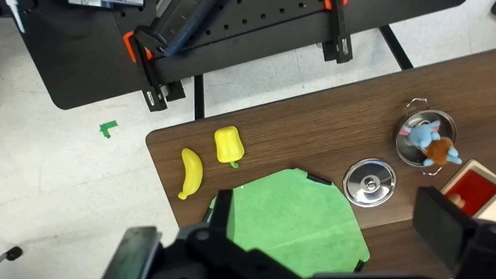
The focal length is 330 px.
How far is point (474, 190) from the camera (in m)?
0.576
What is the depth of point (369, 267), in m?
0.675
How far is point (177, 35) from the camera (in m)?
0.437
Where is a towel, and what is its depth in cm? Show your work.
Pixel: (292, 217)
Edge pixels: (233, 190), (369, 255)
Size in the image = √((369 − 233)² + (255 − 190)²) = 151 px
True size ≈ 29.3 cm
Depth = focal length × true size / size in the image = 330 × 29.3 / 151 = 64.0 cm
